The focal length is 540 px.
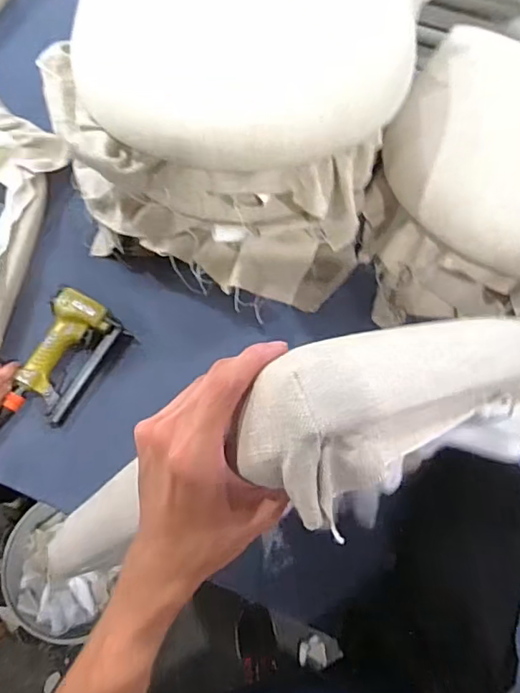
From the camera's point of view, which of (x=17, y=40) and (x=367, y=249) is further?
(x=17, y=40)

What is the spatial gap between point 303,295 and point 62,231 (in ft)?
1.44

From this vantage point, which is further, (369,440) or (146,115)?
(146,115)

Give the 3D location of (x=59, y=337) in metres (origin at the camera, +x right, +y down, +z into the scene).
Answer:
(-0.319, -0.015, 0.868)

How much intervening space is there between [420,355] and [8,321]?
744mm

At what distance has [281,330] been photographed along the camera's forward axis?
34.52 inches

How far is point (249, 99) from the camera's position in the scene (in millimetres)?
603

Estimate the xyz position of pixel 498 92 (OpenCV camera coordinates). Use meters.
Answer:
(0.355, -0.377, 0.789)

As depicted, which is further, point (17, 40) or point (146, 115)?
point (17, 40)

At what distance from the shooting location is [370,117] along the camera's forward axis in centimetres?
66.8

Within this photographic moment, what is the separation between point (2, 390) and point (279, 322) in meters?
0.44

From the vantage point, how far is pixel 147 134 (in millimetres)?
629

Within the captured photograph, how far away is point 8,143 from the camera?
0.96 m

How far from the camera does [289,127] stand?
623 mm

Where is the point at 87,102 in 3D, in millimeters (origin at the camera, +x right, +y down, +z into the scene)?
(-220, -312, 691)

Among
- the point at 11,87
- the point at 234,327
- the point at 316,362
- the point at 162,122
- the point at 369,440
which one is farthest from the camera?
the point at 11,87

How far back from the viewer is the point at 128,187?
0.71 metres

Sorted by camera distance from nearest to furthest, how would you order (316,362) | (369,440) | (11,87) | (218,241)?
(316,362) → (369,440) → (218,241) → (11,87)

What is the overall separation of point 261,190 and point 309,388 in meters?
0.46

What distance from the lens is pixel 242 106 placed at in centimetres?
60.0

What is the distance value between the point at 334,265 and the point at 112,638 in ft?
2.32

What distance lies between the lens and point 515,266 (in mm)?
698

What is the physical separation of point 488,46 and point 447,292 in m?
0.42
